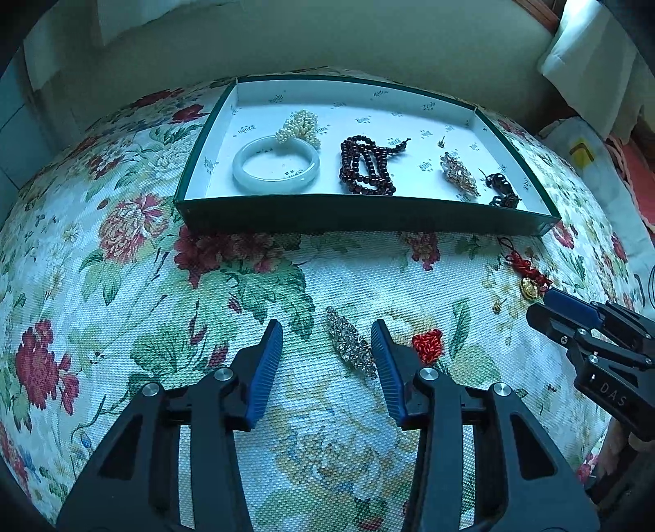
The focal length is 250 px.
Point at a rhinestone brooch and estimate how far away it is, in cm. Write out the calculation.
Position in the image: (351, 347)
Edges: (338, 353), (360, 334)
Apparent span = sqrt((360 - 338)^2 + (353 - 334)^2) = 29 px
Real span ≈ 1.5 cm
Depth = focal length * real span / apparent span = 250 * 1.5 / 29 = 12.9 cm
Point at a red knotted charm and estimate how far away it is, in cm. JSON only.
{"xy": [428, 346], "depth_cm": 12.5}
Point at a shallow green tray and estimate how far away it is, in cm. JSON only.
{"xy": [328, 213], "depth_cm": 14.7}
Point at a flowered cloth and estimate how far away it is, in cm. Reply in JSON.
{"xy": [123, 287], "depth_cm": 12.8}
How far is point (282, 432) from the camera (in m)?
0.104
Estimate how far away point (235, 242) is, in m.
0.155
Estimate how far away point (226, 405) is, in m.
0.065
